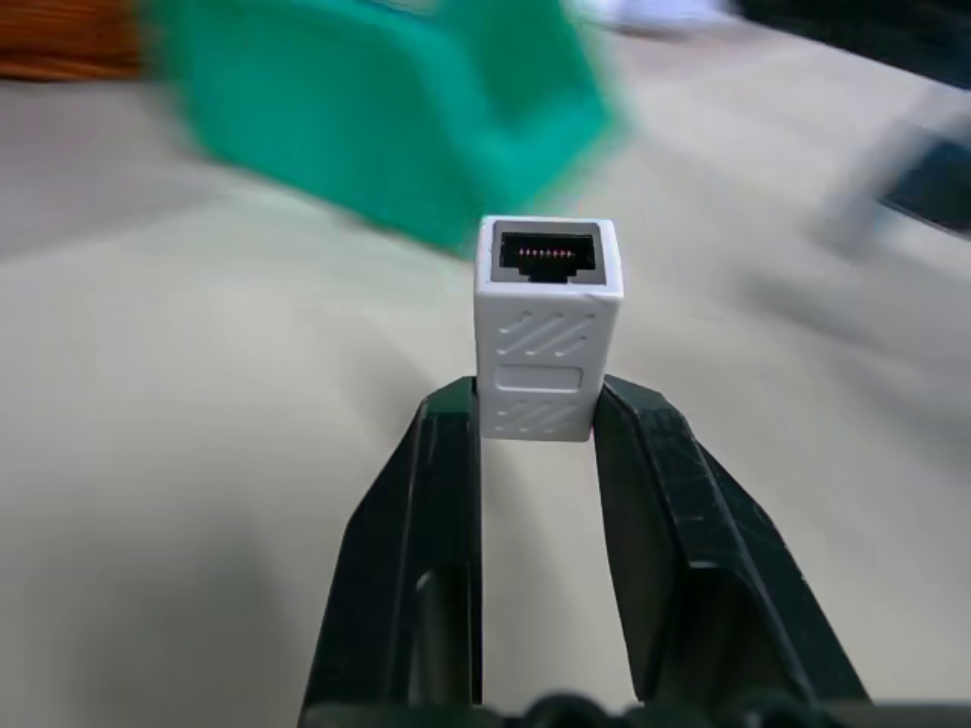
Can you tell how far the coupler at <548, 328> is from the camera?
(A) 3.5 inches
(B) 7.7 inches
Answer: (A)
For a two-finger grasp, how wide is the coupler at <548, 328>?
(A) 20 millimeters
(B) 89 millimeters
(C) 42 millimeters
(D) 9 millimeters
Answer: (A)
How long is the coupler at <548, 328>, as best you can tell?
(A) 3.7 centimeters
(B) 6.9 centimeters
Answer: (A)
